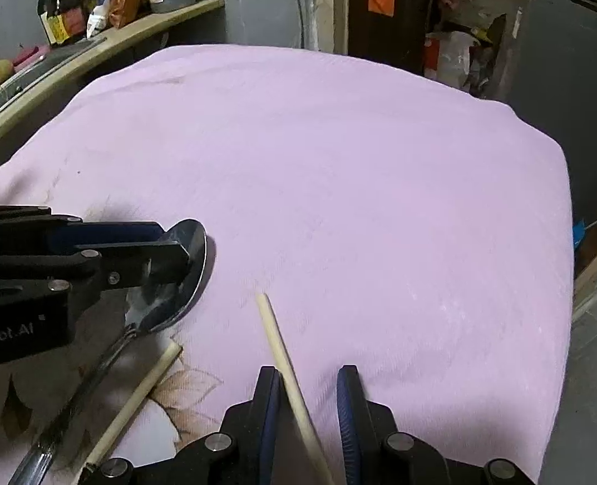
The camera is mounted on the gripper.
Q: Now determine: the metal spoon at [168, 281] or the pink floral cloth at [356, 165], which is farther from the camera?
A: The pink floral cloth, it's more distant.
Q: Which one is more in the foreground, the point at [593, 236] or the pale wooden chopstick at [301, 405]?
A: I'd say the pale wooden chopstick at [301, 405].
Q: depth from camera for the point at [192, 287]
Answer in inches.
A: It's about 5.6 inches away.
